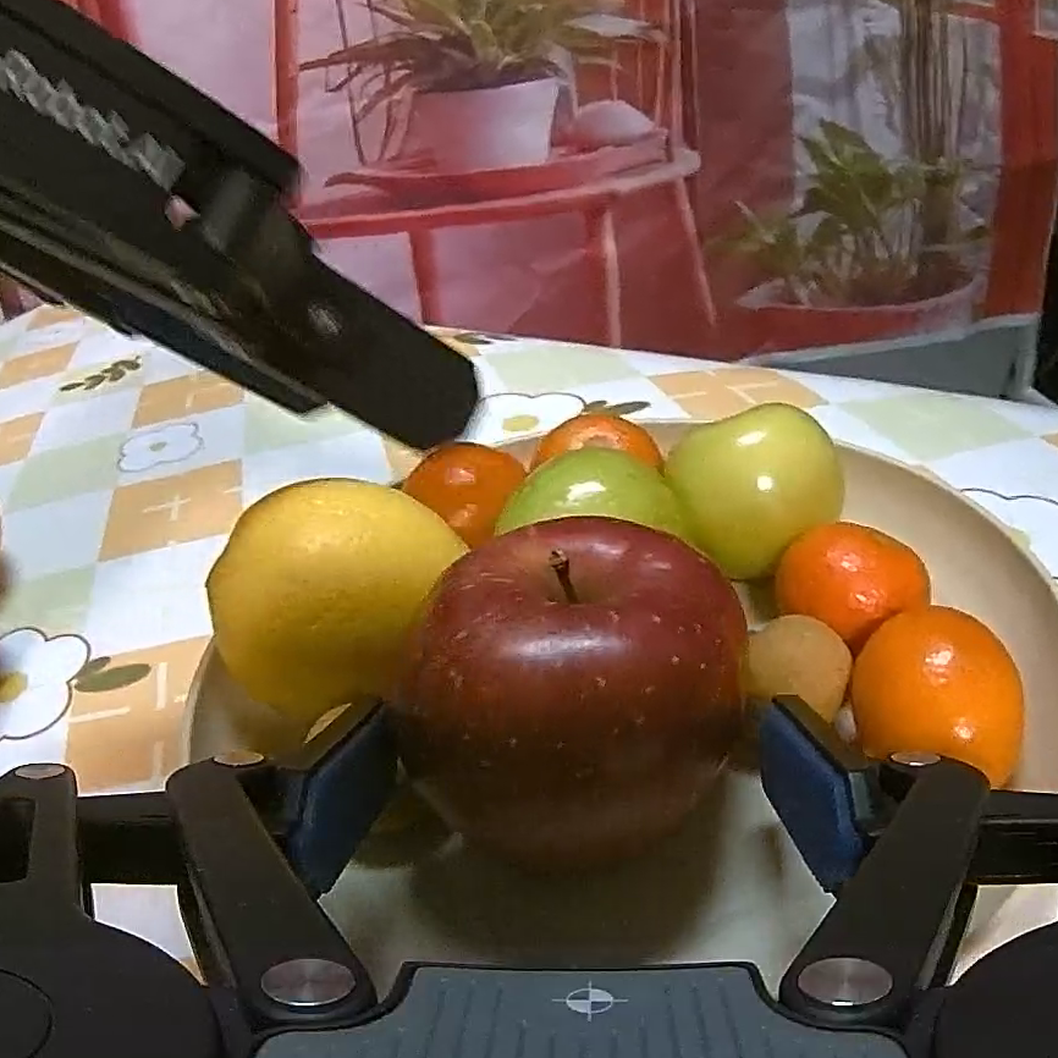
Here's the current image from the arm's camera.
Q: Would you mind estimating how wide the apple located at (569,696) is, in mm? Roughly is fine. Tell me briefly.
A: Looks like 49 millimeters.
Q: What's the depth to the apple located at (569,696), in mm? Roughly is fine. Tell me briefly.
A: 118 millimeters or so.
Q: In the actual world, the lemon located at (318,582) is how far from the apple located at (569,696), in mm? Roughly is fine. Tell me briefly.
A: Best guess: 83 millimeters.
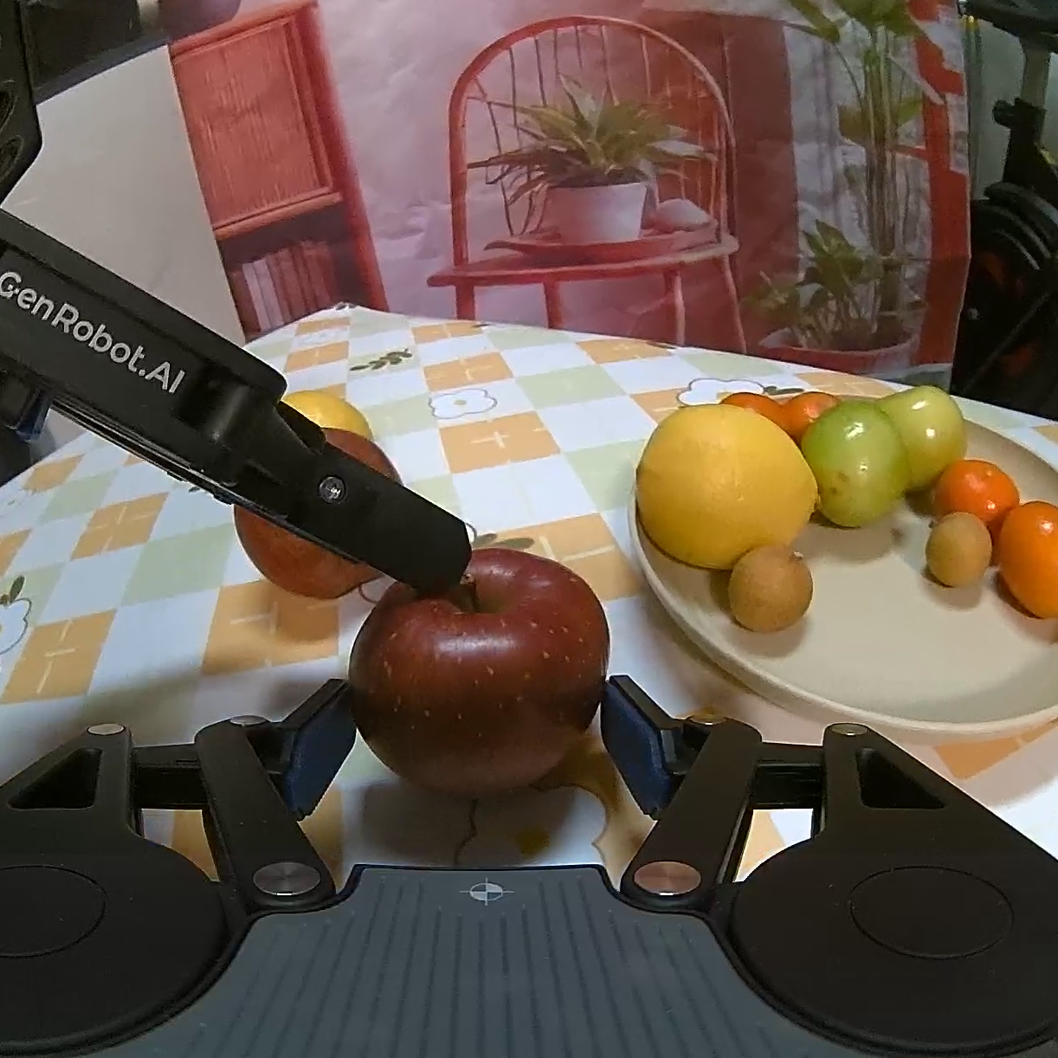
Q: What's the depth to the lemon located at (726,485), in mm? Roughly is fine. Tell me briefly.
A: 191 millimeters or so.
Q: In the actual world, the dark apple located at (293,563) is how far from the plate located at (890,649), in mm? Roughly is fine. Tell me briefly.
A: Best guess: 204 millimeters.
